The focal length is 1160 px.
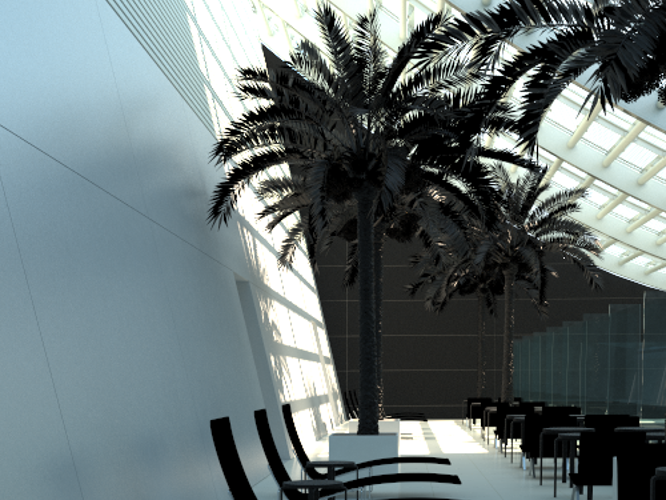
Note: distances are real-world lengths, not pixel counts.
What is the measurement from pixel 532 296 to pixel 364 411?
25448mm

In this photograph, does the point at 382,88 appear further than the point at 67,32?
Yes

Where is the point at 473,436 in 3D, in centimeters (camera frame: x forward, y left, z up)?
(2896, -354, -460)

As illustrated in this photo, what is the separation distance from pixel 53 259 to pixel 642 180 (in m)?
22.0

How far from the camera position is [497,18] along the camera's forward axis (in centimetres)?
1175

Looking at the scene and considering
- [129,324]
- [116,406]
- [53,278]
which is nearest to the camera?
[53,278]

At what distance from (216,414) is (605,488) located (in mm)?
5205

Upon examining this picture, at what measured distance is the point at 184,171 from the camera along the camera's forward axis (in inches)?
661

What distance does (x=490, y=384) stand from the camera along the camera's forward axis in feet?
136

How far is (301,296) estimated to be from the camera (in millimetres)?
33587

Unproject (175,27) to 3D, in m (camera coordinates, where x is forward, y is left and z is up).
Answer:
(19.82, 2.50, 3.40)

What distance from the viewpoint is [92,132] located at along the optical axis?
11.5 m

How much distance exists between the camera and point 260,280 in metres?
23.3

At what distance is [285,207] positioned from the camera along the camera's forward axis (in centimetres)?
2238

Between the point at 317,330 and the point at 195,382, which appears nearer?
the point at 195,382

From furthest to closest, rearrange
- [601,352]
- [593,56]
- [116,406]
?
[601,352]
[593,56]
[116,406]

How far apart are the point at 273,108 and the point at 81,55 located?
18.9 ft

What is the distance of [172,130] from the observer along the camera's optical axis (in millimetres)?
16645

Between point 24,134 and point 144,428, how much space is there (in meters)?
2.73

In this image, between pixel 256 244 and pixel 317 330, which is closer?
pixel 256 244

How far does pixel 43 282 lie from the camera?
8.44 meters

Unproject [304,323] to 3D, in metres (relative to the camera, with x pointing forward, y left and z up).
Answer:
(32.15, 0.78, -1.99)

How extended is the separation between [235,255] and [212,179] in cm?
134
